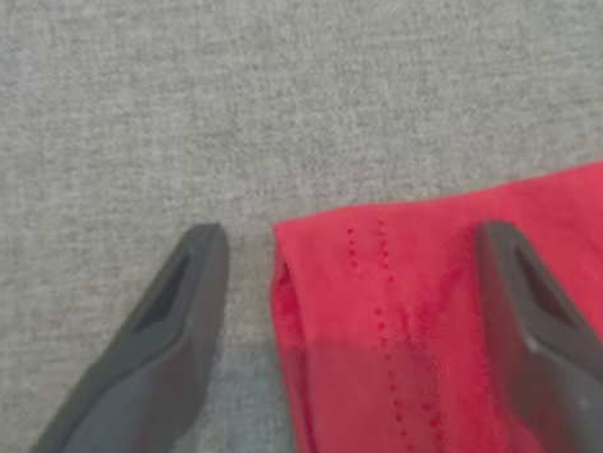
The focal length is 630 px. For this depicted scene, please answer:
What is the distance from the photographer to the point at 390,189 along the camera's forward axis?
0.339 ft

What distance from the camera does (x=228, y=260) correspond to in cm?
10.0

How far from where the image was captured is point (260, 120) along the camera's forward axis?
10.7cm

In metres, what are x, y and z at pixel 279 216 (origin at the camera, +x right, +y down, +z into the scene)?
(-0.003, -0.002, 0.103)

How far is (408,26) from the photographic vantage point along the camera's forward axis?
0.111 metres

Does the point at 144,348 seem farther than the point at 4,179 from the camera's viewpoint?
No

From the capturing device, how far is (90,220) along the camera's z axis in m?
0.104

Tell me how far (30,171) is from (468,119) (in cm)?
7.2

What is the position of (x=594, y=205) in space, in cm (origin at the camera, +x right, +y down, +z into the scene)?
(4.7, -0.3, 9.8)

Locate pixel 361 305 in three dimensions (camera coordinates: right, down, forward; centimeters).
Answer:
(0.9, 1.2, 9.6)

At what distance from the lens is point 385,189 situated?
10.3 cm

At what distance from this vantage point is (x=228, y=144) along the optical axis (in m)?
0.106

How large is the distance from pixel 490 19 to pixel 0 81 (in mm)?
86

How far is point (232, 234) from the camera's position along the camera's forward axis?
102 mm

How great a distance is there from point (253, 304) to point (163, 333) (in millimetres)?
19

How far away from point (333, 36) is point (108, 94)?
0.040m

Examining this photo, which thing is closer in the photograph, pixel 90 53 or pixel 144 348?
pixel 144 348

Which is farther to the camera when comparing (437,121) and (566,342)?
(437,121)

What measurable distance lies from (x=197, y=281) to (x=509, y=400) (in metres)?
0.044

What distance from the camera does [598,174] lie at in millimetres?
100
